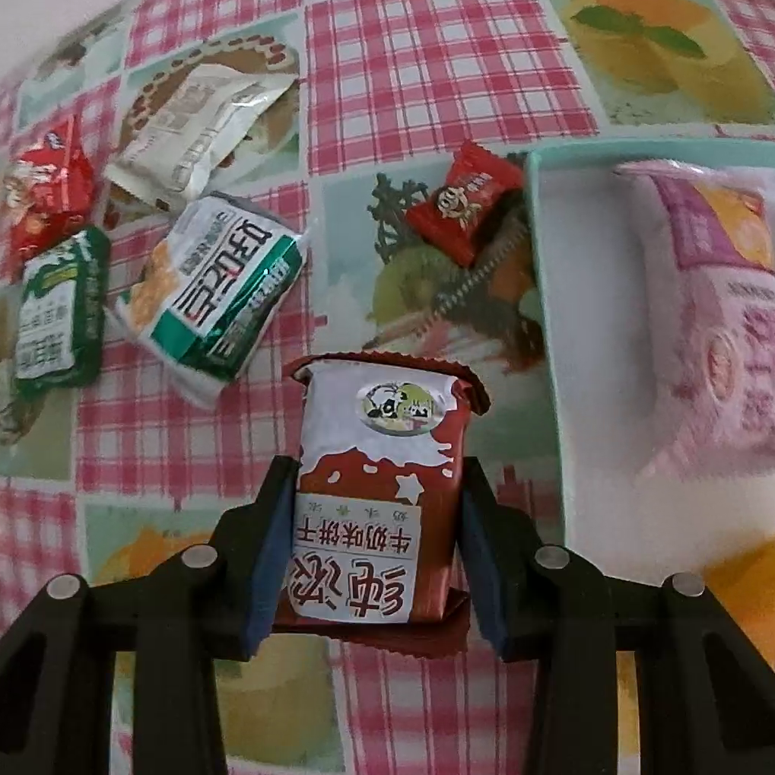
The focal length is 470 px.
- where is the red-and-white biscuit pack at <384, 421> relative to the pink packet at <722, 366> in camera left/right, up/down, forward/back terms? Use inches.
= left: 3.5 / down: 0.5 / forward: 0.5
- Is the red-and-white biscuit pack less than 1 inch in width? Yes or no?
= No.
